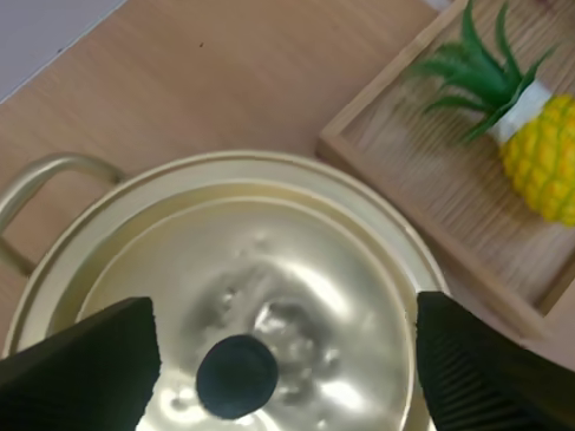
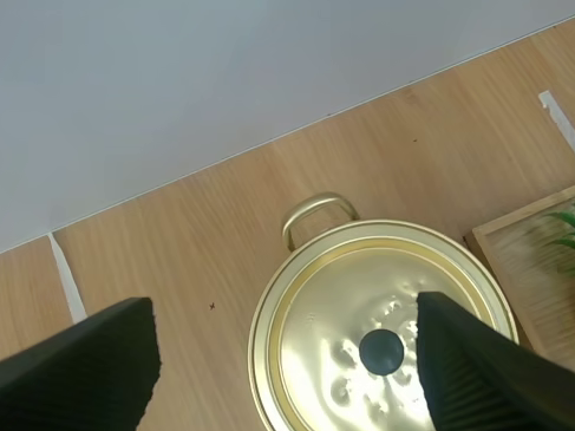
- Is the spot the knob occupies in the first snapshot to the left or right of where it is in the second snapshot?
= left
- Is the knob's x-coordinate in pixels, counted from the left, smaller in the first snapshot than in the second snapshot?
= yes
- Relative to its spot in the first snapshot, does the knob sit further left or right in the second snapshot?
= right
